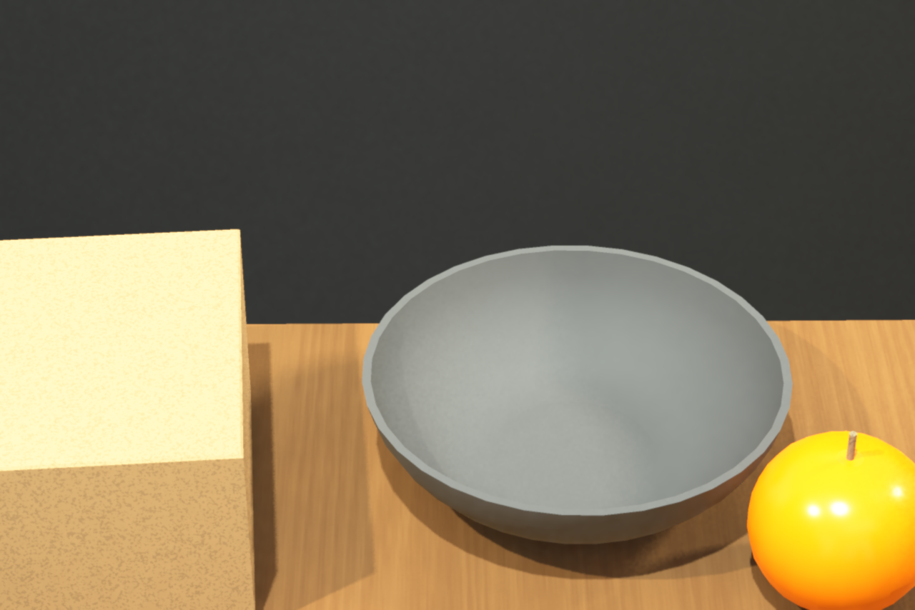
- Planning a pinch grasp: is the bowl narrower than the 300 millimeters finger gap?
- yes
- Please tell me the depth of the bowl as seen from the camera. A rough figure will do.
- 881 millimeters
